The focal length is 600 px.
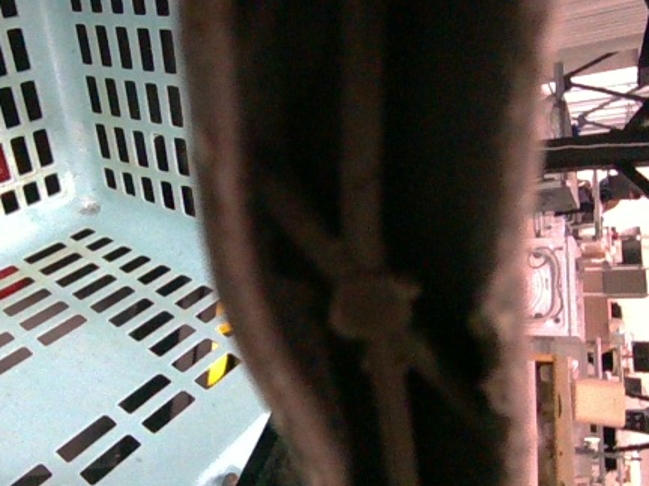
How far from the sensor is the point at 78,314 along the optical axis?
0.282 meters

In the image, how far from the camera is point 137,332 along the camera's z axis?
0.274 m

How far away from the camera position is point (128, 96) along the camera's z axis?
302 mm

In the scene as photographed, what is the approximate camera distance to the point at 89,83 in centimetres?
31.4

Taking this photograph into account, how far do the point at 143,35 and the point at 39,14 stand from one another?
0.061 metres

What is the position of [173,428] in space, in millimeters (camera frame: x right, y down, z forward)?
(-59, 73, 232)

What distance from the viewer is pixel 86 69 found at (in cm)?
30.6

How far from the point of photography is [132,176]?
32.8cm

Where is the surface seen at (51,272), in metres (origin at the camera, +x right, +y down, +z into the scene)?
(-0.143, 0.015, 0.306)

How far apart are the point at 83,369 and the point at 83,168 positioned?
131 mm

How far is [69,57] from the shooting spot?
0.306 metres

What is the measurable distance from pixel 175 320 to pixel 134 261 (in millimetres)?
51

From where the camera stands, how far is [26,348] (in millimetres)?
264

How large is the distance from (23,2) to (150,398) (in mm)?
204
